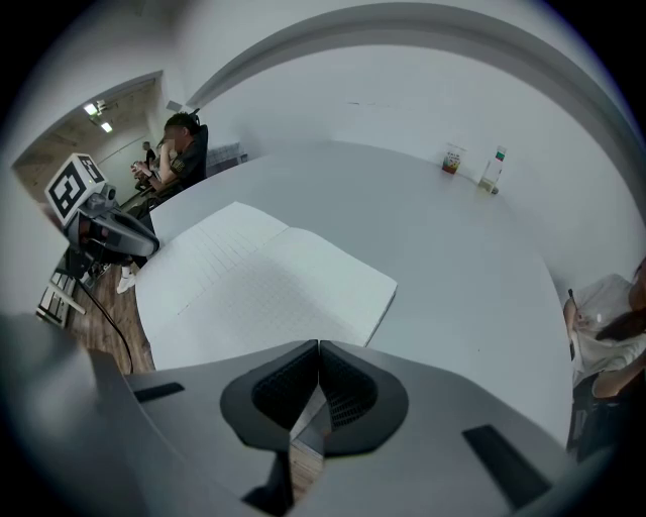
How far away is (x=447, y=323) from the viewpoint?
0.111 metres

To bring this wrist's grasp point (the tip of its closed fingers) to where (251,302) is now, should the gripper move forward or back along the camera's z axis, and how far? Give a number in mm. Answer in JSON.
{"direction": "forward", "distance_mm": 25}

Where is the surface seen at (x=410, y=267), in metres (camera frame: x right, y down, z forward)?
(0.100, 0.001, 0.154)

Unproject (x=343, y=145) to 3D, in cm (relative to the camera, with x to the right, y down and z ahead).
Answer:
(12.1, -59.2, 63.5)

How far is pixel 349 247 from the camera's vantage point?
173 mm

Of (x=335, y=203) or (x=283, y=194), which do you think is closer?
(x=335, y=203)

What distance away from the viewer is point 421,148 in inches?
21.66

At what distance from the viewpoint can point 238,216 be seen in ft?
0.742

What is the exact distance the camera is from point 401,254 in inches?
6.50

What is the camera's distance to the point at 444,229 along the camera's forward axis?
0.198 metres

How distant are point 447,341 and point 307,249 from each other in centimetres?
16.6

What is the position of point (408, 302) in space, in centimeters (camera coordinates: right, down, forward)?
(8.2, 3.4, 12.8)

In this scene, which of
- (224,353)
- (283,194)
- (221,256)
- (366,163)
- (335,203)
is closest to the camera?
(224,353)

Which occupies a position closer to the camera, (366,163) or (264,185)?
(264,185)

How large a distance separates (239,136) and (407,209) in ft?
5.890

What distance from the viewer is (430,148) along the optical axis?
52.4 cm

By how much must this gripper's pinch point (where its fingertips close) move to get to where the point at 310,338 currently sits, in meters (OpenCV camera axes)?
(0.000, 0.003, 0.005)

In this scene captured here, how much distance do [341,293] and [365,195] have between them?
8.27 inches

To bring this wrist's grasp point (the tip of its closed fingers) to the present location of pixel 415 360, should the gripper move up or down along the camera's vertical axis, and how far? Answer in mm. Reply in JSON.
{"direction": "down", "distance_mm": 20}

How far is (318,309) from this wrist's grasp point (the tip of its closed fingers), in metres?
0.026

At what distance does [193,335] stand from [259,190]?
0.941 feet

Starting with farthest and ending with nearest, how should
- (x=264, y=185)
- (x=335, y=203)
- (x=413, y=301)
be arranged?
(x=264, y=185) > (x=335, y=203) > (x=413, y=301)

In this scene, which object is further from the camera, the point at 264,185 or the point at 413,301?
the point at 264,185

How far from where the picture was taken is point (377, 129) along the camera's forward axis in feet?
1.999

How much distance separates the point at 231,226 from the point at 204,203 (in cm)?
15.9

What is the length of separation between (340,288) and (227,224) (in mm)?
198

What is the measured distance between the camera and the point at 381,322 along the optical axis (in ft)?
0.387
